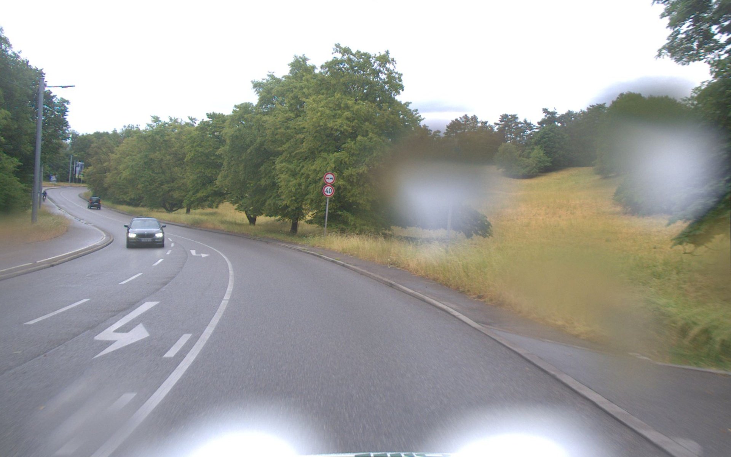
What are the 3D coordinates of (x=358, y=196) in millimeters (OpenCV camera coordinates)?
(-706, -1513, 34323)

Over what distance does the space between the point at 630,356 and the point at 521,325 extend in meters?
2.33

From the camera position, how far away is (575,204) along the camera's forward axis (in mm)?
70710

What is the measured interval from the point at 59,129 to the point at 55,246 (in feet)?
130

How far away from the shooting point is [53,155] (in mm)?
60712

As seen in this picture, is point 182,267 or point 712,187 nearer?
point 712,187

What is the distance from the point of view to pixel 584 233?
4700 cm

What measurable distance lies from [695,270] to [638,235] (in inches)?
1004

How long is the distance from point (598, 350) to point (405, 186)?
1134 inches

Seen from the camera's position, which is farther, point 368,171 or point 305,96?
point 305,96

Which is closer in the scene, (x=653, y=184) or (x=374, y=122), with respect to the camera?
(x=653, y=184)

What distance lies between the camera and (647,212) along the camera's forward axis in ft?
54.8

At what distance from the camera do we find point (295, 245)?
3192 cm

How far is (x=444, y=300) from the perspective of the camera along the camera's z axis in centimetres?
1192

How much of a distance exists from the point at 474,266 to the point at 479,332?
5.61m

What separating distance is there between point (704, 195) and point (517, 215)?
5326cm

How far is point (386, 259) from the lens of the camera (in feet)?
69.1

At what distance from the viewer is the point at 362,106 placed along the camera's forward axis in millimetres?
36371

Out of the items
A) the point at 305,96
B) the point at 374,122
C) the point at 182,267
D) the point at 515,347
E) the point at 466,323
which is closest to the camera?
the point at 515,347

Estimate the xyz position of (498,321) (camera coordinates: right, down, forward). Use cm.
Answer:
(205, 148, 992)

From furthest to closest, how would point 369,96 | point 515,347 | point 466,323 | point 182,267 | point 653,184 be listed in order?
point 369,96, point 182,267, point 653,184, point 466,323, point 515,347

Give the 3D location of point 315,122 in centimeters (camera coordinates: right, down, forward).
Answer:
(-336, -583, 3652)

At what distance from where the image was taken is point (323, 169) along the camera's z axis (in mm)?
35003
